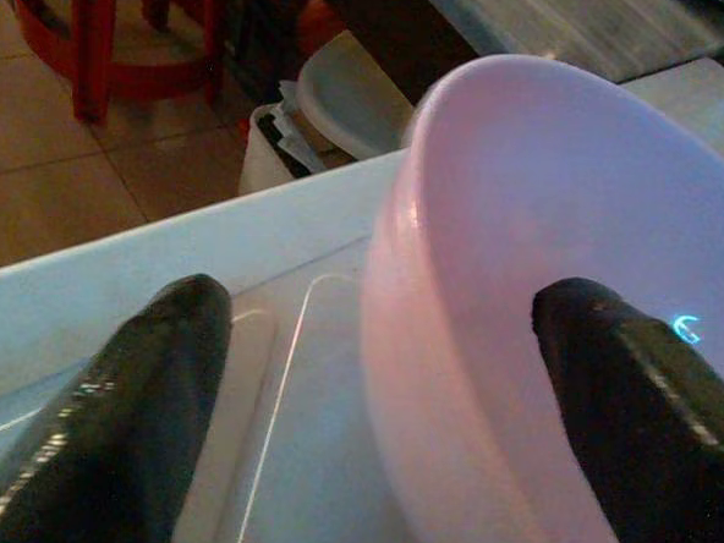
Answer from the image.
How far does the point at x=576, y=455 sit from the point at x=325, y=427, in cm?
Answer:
5.4
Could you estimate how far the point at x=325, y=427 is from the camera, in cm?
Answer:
11.5
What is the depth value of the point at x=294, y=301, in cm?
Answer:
13.5
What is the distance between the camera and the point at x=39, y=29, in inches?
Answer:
36.1
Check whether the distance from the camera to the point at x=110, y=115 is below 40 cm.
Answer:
No.
